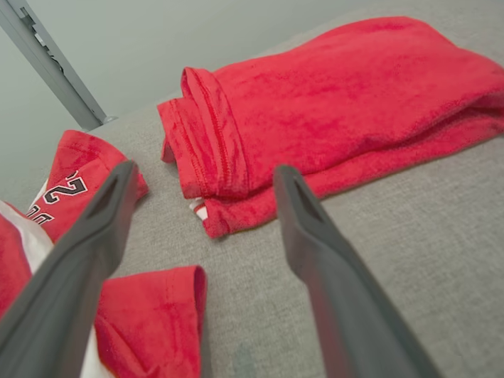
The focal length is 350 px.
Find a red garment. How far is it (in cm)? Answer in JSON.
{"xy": [355, 106], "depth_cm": 22.0}
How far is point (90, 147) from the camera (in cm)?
30.1
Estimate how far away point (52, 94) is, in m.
0.714
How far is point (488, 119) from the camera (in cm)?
19.1
